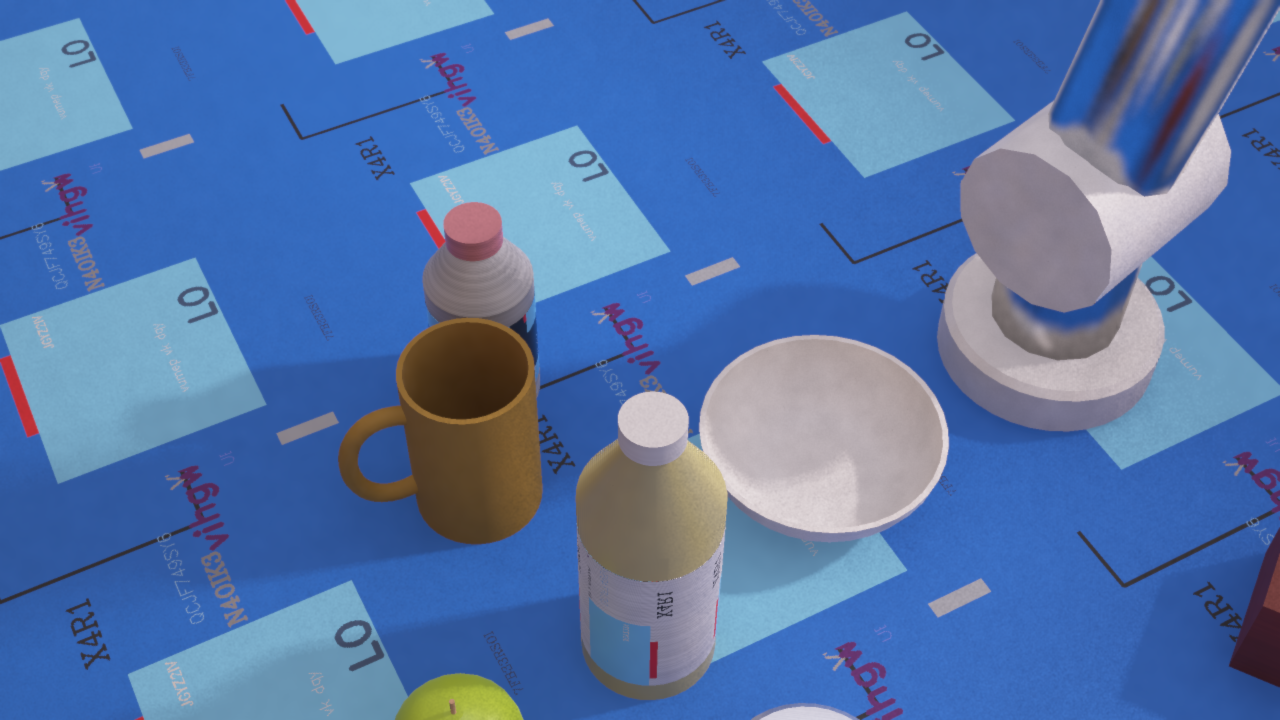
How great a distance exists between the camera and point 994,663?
82.4 centimetres

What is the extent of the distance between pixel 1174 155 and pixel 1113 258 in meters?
0.057

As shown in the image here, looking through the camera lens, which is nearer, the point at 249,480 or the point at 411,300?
the point at 249,480

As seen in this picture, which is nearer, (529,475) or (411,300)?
(529,475)

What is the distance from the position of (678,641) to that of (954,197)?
0.402 metres

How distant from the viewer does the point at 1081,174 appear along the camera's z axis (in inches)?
31.21

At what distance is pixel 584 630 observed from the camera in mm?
799

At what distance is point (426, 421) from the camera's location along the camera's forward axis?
79.3 centimetres

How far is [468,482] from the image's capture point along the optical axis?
0.824 meters

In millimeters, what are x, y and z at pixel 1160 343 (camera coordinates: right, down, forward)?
(293, -9, 919)

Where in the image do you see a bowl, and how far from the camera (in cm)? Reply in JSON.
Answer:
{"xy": [824, 437], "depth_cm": 91.0}

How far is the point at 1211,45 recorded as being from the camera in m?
0.719

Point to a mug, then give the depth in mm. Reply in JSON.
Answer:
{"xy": [460, 457], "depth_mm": 808}

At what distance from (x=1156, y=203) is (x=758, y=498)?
25.5 cm

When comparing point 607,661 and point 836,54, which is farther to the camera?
point 836,54

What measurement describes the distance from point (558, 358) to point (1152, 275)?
0.367 metres

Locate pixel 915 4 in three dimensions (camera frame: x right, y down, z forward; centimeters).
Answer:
(19.7, -25.4, 116.5)

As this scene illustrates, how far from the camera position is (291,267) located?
996 mm

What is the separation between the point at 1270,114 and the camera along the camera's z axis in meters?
1.092
